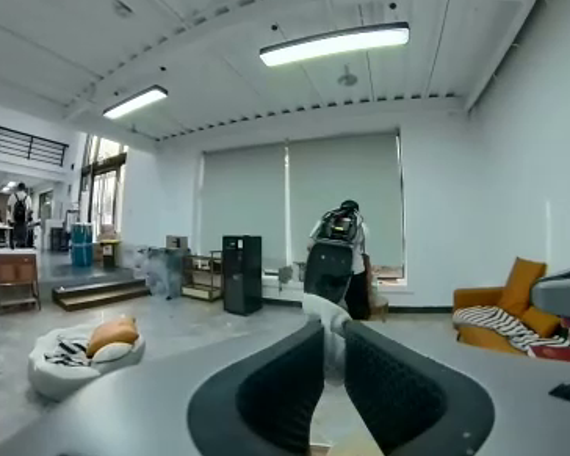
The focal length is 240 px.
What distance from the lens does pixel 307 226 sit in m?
3.733

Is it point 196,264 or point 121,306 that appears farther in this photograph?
point 196,264

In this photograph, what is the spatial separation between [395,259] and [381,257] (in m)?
0.209

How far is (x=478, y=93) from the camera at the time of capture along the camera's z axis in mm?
2052

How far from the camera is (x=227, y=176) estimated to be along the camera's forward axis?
169.45 inches

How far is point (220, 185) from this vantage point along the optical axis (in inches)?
171.76

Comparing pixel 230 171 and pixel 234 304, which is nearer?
pixel 234 304

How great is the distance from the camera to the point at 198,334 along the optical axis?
102.60 inches

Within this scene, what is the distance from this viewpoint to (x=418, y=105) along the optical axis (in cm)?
274.9

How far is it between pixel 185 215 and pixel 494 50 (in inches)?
204.57

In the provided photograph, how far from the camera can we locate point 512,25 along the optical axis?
3.243 ft

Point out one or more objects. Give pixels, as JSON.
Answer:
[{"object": "tea bag", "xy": [324, 320]}]

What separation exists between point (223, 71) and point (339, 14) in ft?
5.019

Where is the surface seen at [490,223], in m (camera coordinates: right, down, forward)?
(2.574, -0.013, 2.306)

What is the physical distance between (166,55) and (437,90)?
3.290m

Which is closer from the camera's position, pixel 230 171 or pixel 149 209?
pixel 230 171

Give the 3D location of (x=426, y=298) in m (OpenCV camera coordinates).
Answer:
(1.927, 1.030, 2.876)

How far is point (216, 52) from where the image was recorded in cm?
217.2
